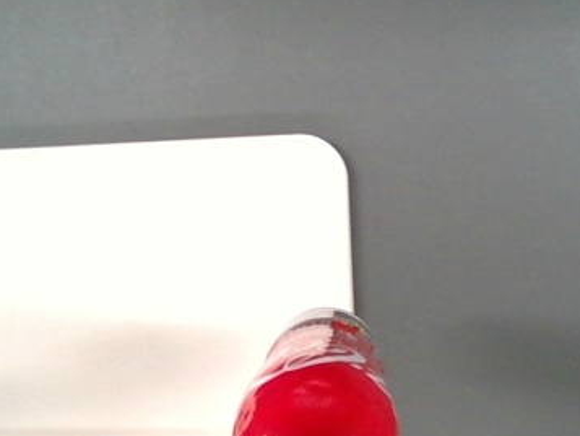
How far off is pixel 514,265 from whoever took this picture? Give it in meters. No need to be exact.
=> 0.47 m
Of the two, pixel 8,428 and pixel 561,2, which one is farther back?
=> pixel 8,428
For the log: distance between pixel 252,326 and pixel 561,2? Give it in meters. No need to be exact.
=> 0.34 m
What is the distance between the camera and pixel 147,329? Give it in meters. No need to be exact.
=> 0.52 m
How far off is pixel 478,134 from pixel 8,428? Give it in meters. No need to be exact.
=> 0.46 m
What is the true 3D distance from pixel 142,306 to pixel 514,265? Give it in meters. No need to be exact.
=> 0.30 m
